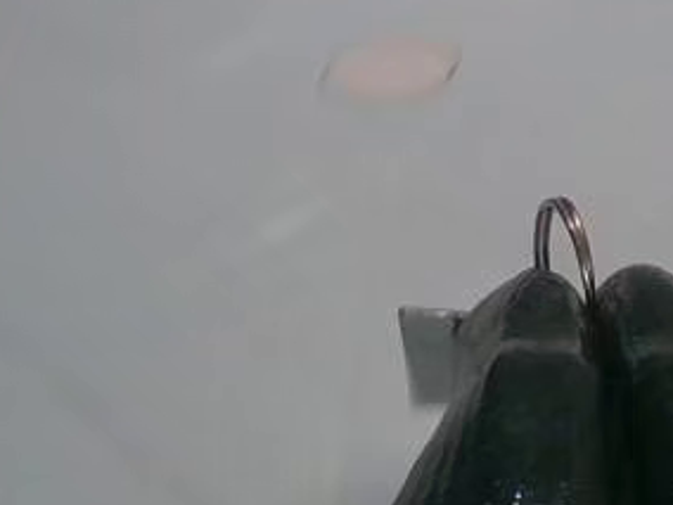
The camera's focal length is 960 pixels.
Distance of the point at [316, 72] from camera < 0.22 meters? no
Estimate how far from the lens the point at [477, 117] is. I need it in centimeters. 31.7 centimeters
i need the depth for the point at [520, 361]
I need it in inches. 2.8 inches
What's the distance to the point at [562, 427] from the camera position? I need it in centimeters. 6.6 centimeters
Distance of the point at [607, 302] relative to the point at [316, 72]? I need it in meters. 0.283 meters
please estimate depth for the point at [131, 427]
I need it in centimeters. 23.2 centimeters
